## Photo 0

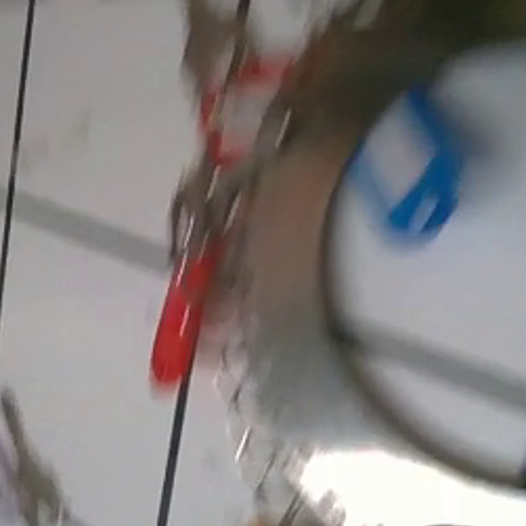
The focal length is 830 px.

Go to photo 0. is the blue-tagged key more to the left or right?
Right
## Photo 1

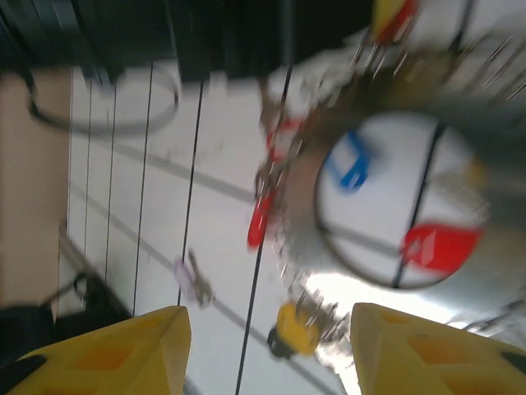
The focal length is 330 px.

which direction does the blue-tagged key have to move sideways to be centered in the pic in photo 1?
Left
